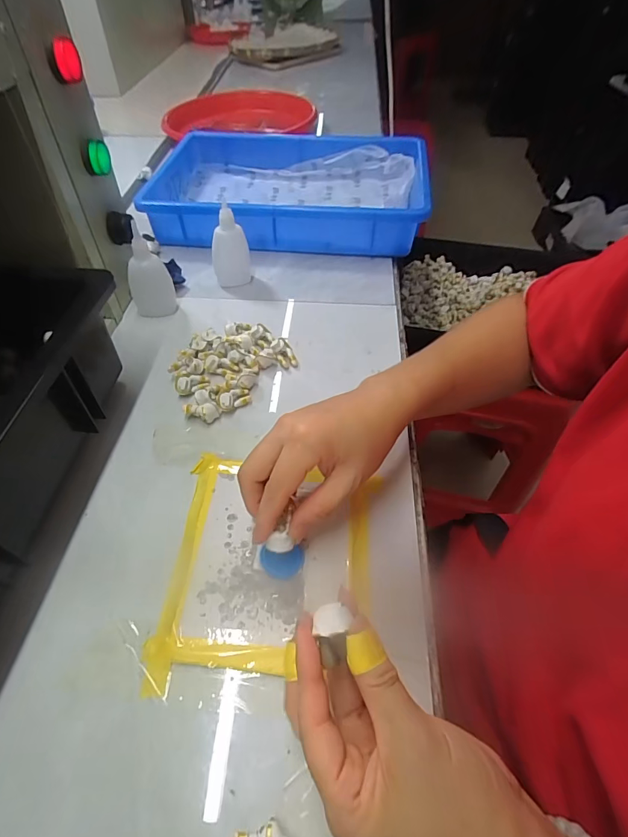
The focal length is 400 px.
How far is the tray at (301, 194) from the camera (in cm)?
56.3
